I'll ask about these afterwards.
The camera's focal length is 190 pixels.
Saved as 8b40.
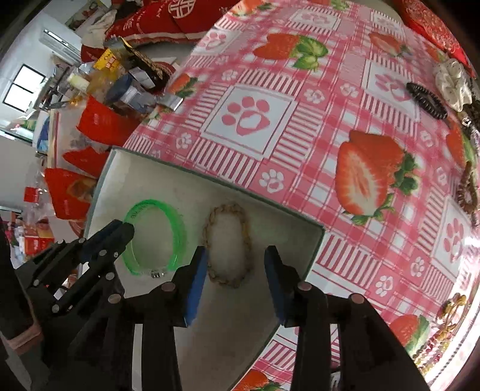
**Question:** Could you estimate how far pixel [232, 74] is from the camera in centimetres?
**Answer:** That's 17.2 centimeters.

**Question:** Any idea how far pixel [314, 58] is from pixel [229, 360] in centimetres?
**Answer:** Roughly 32.1 centimeters in a straight line.

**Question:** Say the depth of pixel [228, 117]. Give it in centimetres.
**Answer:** Estimated at 16.2 centimeters.

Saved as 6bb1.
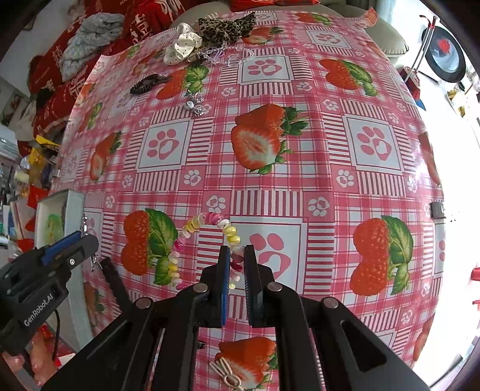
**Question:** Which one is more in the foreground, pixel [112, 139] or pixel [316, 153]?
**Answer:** Looks like pixel [316, 153].

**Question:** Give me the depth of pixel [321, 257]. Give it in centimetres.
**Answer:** Its depth is about 14.8 centimeters.

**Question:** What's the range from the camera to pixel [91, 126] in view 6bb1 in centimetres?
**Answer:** That's 27.6 centimeters.

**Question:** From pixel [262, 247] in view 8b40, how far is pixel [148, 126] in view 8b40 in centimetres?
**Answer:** I'd say 19.5 centimeters.

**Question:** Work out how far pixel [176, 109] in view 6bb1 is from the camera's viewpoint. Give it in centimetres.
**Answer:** About 22.0 centimeters.

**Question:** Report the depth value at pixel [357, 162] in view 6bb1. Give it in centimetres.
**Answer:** Around 15.6 centimeters.

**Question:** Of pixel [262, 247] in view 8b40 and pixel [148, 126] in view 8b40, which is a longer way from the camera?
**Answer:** Pixel [148, 126] in view 8b40 is more distant.

